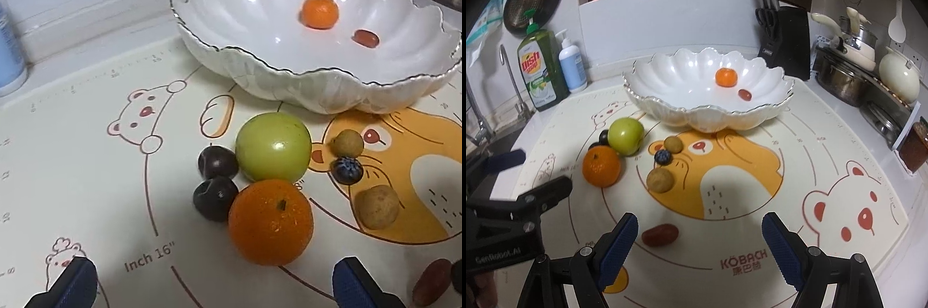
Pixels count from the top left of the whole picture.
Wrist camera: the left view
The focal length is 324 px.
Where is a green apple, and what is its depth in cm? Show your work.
Pixel: (273, 145)
Endpoints: (235, 145), (311, 148)
Apparent size = sqrt((311 - 235)^2 + (148 - 145)^2) = 76 px
Real size ≈ 4.7 cm
Distance = focal length * real size / apparent size = 324 * 4.7 / 76 = 20.0 cm
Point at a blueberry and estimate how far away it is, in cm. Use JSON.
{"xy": [347, 169], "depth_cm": 20.5}
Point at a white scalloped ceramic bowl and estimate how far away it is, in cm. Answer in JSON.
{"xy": [245, 66], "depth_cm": 20.8}
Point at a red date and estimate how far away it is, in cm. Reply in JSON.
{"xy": [366, 38], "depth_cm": 31.3}
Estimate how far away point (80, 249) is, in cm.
19.7
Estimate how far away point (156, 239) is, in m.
0.198
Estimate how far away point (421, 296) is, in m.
0.146
